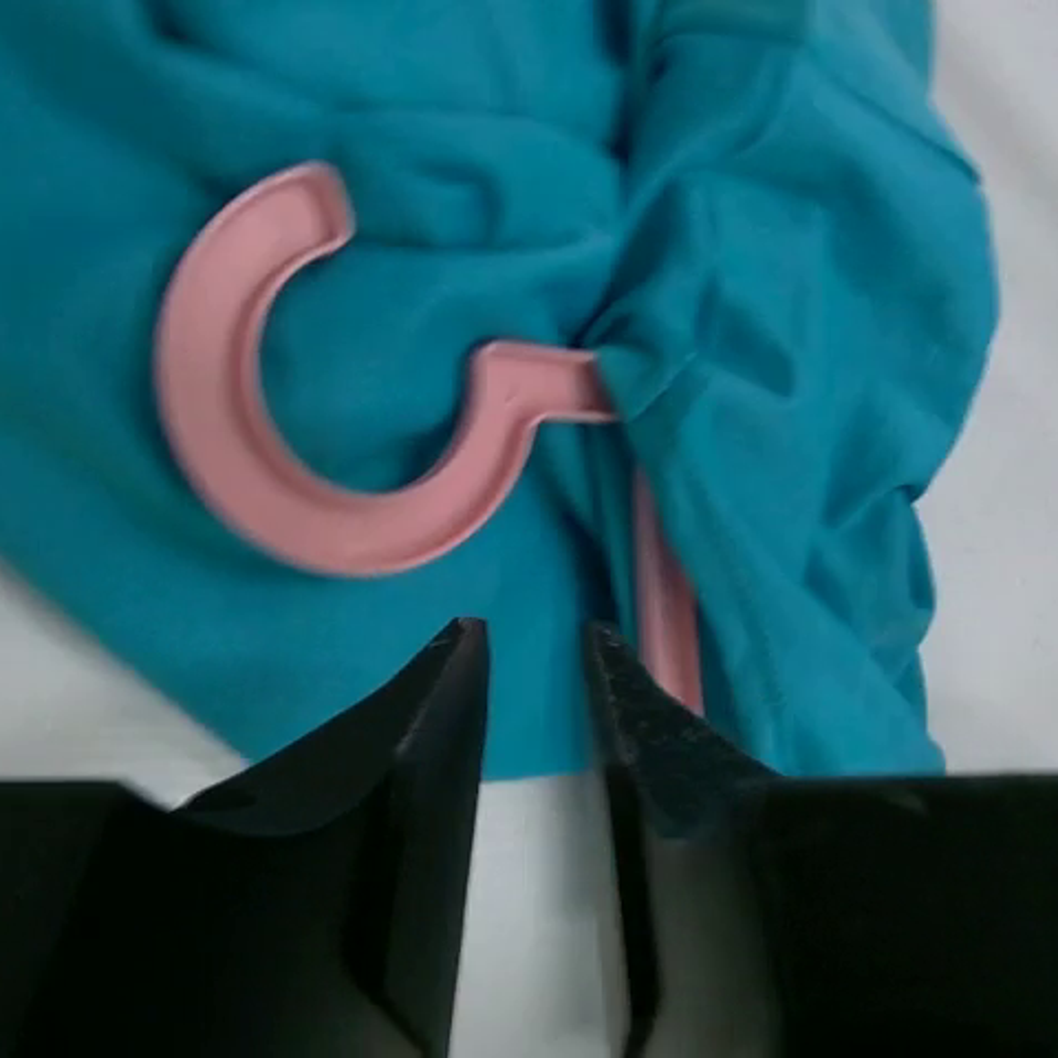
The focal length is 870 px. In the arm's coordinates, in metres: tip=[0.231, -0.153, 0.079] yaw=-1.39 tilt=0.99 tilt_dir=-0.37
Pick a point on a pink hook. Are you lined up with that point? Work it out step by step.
Pink hook: at (325, 527)
Where the gripper would land if lowered vertically: (375, 594)
Offset right in the picture ≈ -0.016 m
Offset up in the picture ≈ 0.017 m
Picture right, in the arm's axes = (cos(yaw), sin(yaw)) = (cos(-1.39), sin(-1.39)) = (0.180, -0.984)
Picture up, in the arm's axes = (-sin(yaw), cos(yaw)) = (0.984, 0.180)
Move = offset right × picture right + offset up × picture up = -0.016 × (0.180, -0.984) + 0.017 × (0.984, 0.180) = (0.014, 0.019) m
New position = tip + move = (0.231, -0.153) + (0.014, 0.019) = (0.245, -0.134) m
Length of the move = √(0.014² + 0.019²) = 0.024 m
Lined up (within 0.02 m)? 0.024 ≥ 0.02, so no
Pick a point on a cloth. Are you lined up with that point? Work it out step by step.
Cloth: at (713, 192)
Where the gripper would land if lowered vertically: (375, 594)
Offset right in the picture ≈ 0.082 m
Offset up in the picture ≈ 0.097 m
Picture right, in the arm's axes = (cos(yaw), sin(yaw)) = (cos(-1.39), sin(-1.39)) = (0.180, -0.984)
Picture up, in the arm's axes = (-sin(yaw), cos(yaw)) = (0.984, 0.180)
Move = offset right × picture right + offset up × picture up = 0.082 × (0.180, -0.984) + 0.097 × (0.984, 0.180) = (0.110, -0.063) m
New position = tip + move = (0.231, -0.153) + (0.110, -0.063) = (0.341, -0.216) m
Length of the move = √(0.110² + (-0.063)²) = 0.127 m
Lined up (within 0.02 m)? 0.127 ≥ 0.02, so no
